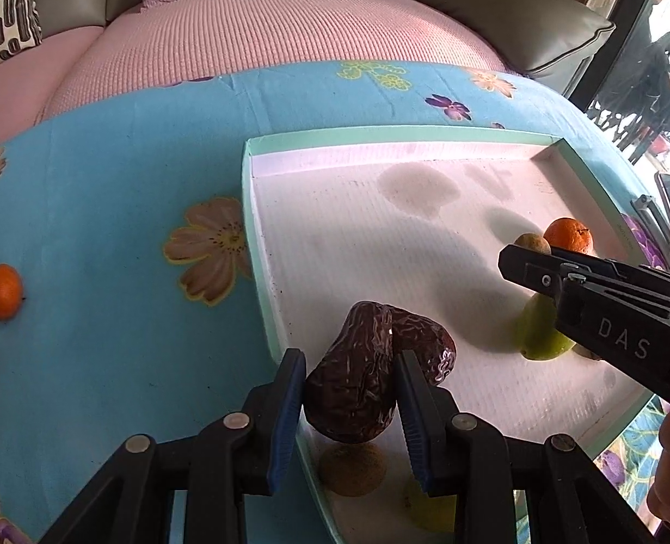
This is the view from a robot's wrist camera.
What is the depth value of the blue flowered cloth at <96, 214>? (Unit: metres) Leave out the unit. 0.183
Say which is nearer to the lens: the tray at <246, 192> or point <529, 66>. tray at <246, 192>
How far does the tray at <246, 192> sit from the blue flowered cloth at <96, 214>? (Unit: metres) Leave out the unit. 0.119
